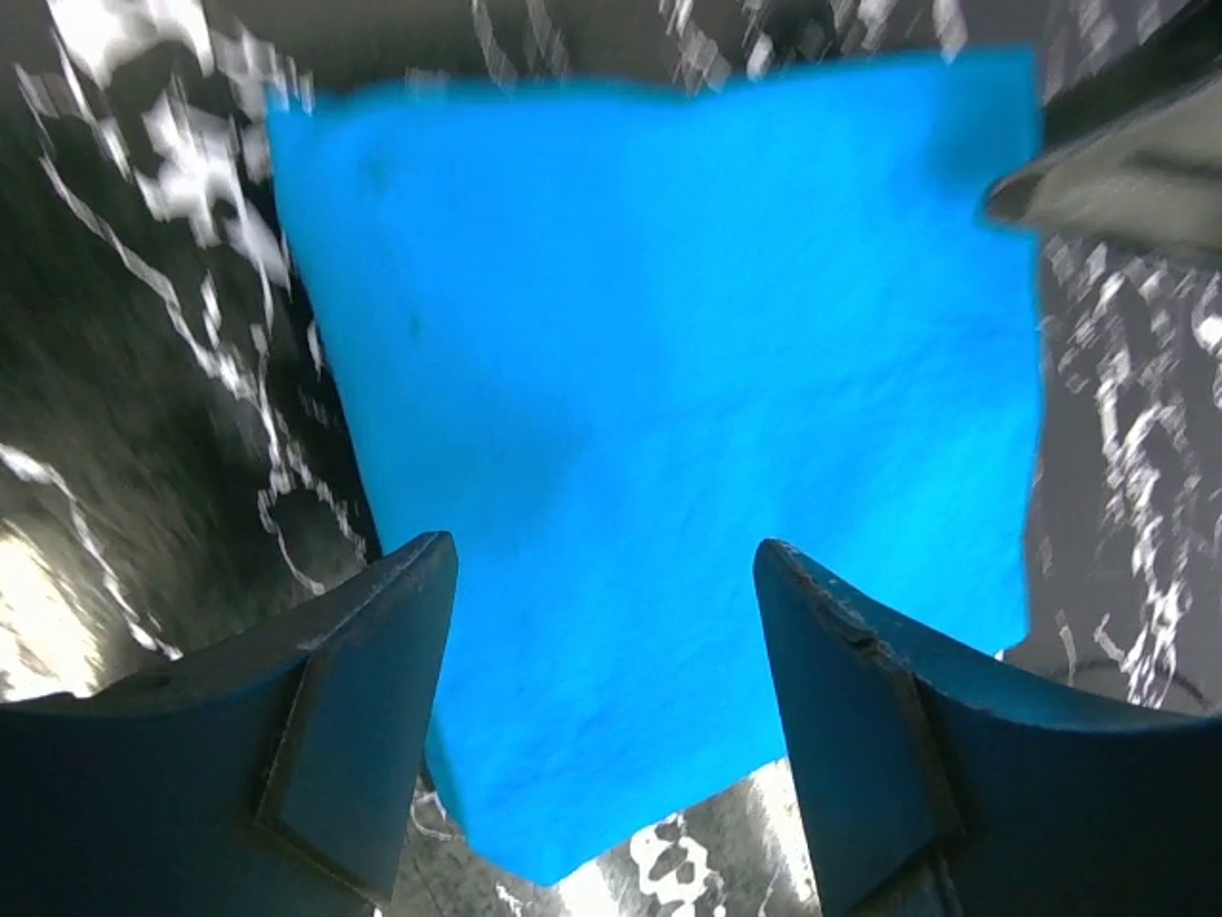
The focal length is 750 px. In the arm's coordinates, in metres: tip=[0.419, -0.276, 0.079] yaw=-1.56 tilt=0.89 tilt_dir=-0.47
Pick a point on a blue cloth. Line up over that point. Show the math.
Blue cloth: pixel (646, 333)
Where the gripper would land: (525, 529)
Gap right in the picture ≈ 0.032 m
Gap up in the picture ≈ 0.049 m
Picture right, in the arm's axes = (cos(yaw), sin(yaw)) = (cos(-1.56), sin(-1.56)) = (0.011, -1.000)
Picture up, in the arm's axes = (-sin(yaw), cos(yaw)) = (1.000, 0.011)
Move = gap right × picture right + gap up × picture up = 0.032 × (0.011, -1.000) + 0.049 × (1.000, 0.011) = (0.049, -0.031) m
New position = tip + move = (0.419, -0.276) + (0.049, -0.031) = (0.468, -0.307) m
Distance to move = √(0.049² + (-0.031)²) = 0.058 m
Lined up to begin with (within 0.02 m)? 0.058 ≥ 0.02, so no
